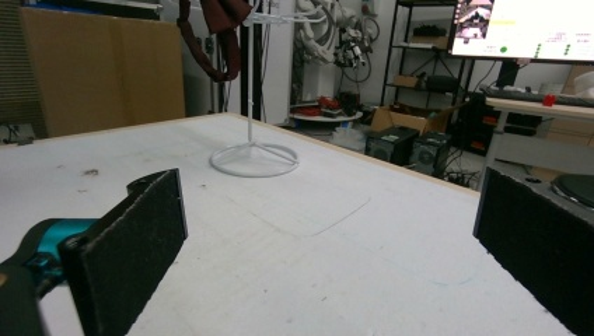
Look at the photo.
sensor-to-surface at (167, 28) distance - 180.3 cm
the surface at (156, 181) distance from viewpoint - 7.4 cm
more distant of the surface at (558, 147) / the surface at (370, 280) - The surface at (558, 147)
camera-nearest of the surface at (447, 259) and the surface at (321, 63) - The surface at (447, 259)
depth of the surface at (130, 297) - 6.1 cm
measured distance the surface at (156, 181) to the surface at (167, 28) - 205.5 cm
